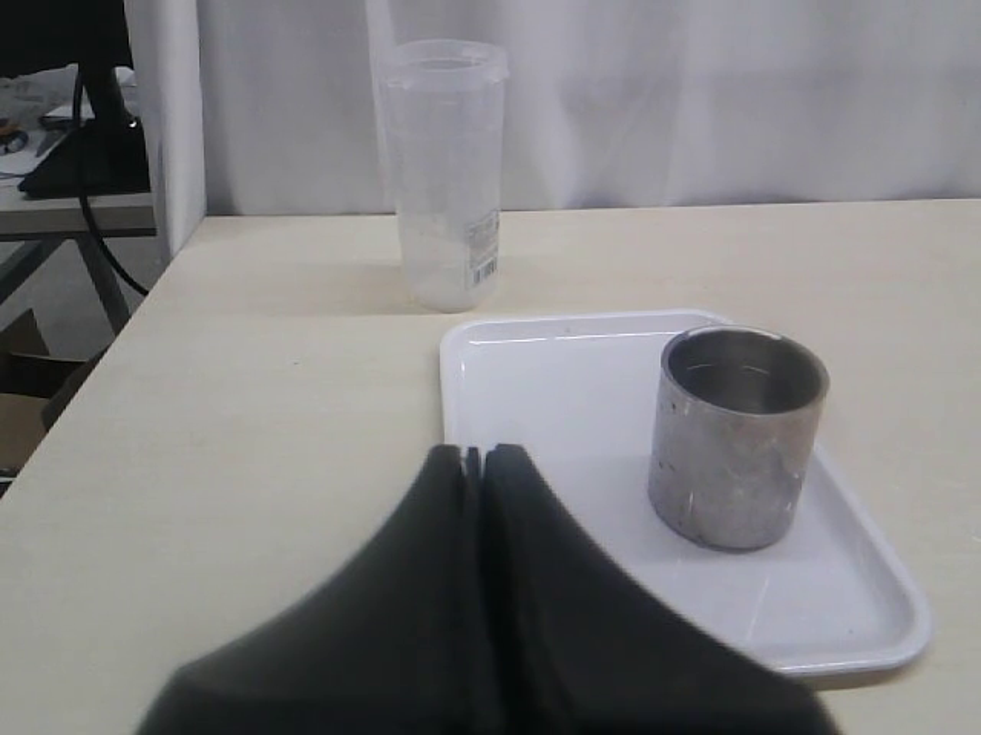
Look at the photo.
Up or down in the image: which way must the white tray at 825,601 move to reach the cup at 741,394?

Up

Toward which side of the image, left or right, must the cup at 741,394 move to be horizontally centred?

Left

